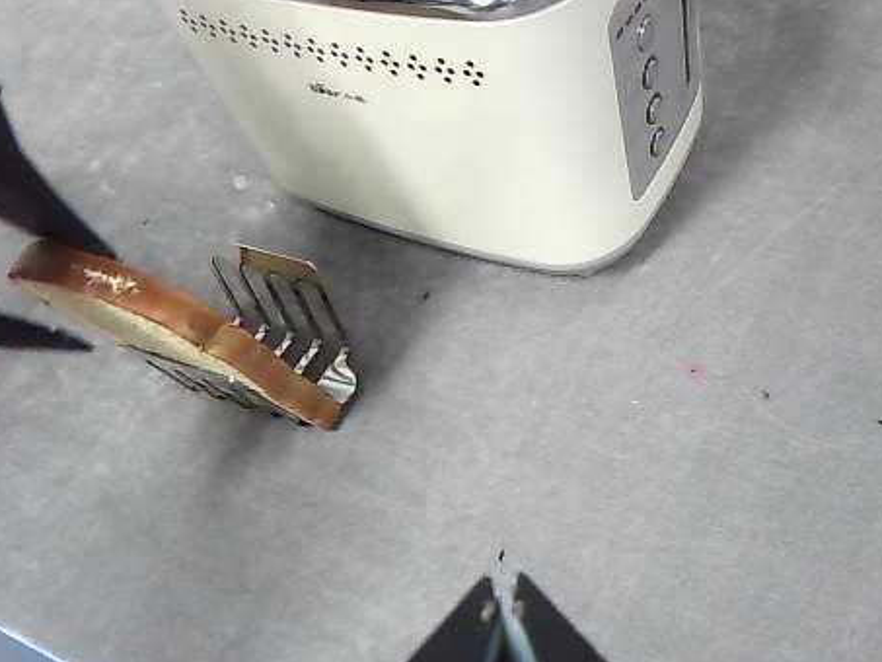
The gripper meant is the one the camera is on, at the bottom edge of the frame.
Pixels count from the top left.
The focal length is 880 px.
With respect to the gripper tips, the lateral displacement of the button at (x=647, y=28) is 0.061 m right.
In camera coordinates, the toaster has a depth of 0.372 m.
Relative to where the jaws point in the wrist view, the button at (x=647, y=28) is 0.096 m up.
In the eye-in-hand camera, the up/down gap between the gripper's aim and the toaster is 0.063 m up.
